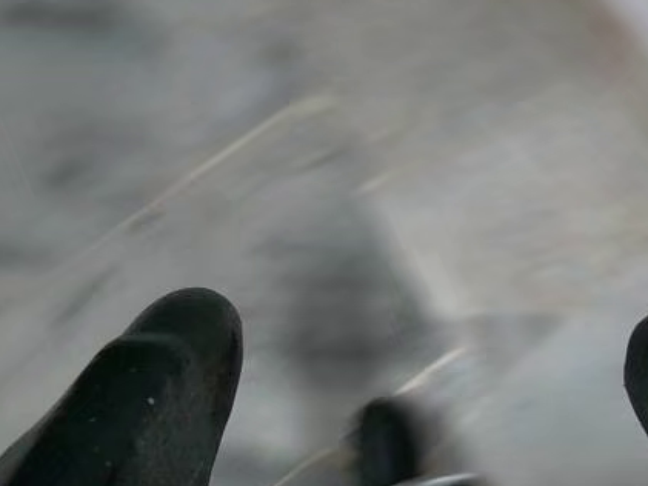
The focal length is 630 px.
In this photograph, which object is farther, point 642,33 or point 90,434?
point 642,33

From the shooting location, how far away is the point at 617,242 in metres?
0.66

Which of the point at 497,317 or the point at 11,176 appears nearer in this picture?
the point at 497,317

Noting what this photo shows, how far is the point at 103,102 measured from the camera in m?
0.82

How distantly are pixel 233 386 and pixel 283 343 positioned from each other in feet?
1.86

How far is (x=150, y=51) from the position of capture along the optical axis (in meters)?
0.82

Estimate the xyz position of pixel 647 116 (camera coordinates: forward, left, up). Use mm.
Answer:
(692, -370, 146)

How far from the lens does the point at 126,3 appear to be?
2.775ft

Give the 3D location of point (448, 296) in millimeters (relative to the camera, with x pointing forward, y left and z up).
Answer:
(655, -133, -57)

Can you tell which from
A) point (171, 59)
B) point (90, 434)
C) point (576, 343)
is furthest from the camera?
point (171, 59)

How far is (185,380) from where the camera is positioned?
0.250 ft

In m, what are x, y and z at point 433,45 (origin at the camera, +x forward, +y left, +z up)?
(0.761, -0.133, 0.238)

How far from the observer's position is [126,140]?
79.7 cm

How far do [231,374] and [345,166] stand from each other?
62.5cm

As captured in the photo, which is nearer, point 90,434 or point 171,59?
point 90,434

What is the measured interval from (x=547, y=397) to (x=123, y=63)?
0.64 meters

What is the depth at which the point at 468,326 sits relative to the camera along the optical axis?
25.41 inches

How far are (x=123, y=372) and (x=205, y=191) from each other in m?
0.68

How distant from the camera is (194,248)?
0.71 metres

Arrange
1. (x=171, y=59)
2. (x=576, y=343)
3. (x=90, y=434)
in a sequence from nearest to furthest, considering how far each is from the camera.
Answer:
(x=90, y=434) → (x=576, y=343) → (x=171, y=59)

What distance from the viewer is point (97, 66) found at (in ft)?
2.74

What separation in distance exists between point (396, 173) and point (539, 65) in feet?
0.74

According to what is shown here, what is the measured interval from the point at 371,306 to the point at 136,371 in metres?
0.59
